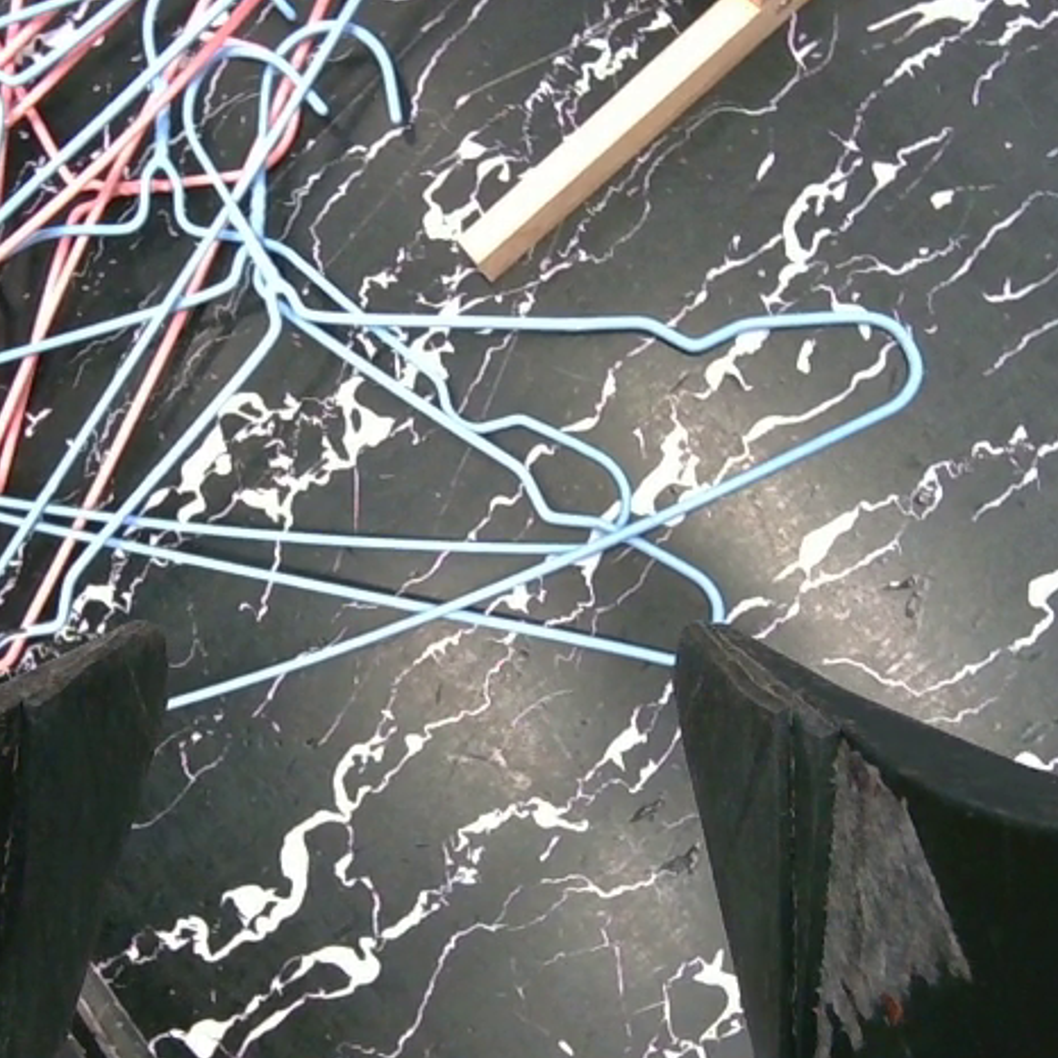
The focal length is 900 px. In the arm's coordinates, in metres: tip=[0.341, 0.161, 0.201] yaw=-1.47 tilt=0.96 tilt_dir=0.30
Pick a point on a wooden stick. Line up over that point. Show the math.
Wooden stick: at (736, 23)
Where the gripper would land: (565, 609)
Offset right in the image ~ 0.062 m
Offset up in the image ~ 0.195 m
Image right, in the arm's axes = (cos(yaw), sin(yaw)) = (cos(-1.47), sin(-1.47)) = (0.101, -0.995)
Image up, in the arm's axes = (-sin(yaw), cos(yaw)) = (0.995, 0.101)
Move = offset right * image right + offset up * image up = 0.062 * (0.101, -0.995) + 0.195 * (0.995, 0.101) = (0.200, -0.042) m
New position = tip + move = (0.341, 0.161) + (0.200, -0.042) = (0.541, 0.119) m
Length of the move = sqrt(0.200**2 + (-0.042)**2) = 0.204 m
Lined up already (within 0.02 m)? 0.204 >= 0.02, so no
